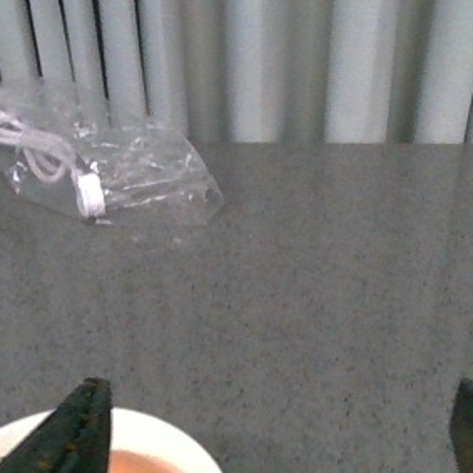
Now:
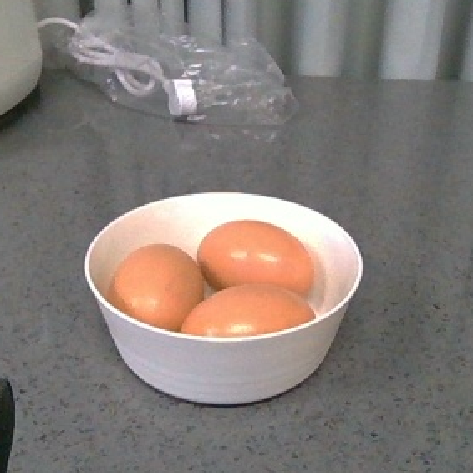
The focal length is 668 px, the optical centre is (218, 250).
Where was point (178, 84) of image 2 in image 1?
[83, 182]
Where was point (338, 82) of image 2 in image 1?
[277, 152]
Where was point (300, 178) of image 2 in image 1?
[215, 309]
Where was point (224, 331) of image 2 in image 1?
out of view
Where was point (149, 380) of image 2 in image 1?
out of view
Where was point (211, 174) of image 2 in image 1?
[112, 307]
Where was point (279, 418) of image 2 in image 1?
out of view
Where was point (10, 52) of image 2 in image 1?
out of view
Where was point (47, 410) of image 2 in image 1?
out of view
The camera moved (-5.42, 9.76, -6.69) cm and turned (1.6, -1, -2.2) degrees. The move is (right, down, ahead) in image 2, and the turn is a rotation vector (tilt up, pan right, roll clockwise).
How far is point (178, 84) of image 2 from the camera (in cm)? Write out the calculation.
Same point in image 1: (83, 182)
Lens distortion: small
Corrected for the turn = (83, 182) rotated by (-1.6, 1, 2.2) degrees = (98, 196)
Parallax in y = 196 - 84 = 112 px
Pixels from centre = 196 - 250 = -54 px
Depth = (focal length × move down - pixels from centre × move ahead) / parallax = (668 × 9.76 - (-54) × (-6.69)) / 112 = (6519.68 - 361.26) / 112 = 6158.42 / 112 = 55.0 cm
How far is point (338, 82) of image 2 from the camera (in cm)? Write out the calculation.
Same point in image 1: (277, 152)
Lens distortion: small
Corrected for the turn = (277, 152) rotated by (-1.6, 1, 2.2) degrees = (292, 173)
Parallax in y = 173 - 82 = 91 px
Pixels from centre = 173 - 250 = -77 px
Depth = (focal length × move down - pixels from centre × move ahead) / parallax = (668 × 9.76 - (-77) × (-6.69)) / 91 = (6519.68 - 515.13) / 91 = 6004.55 / 91 = 66.0 cm
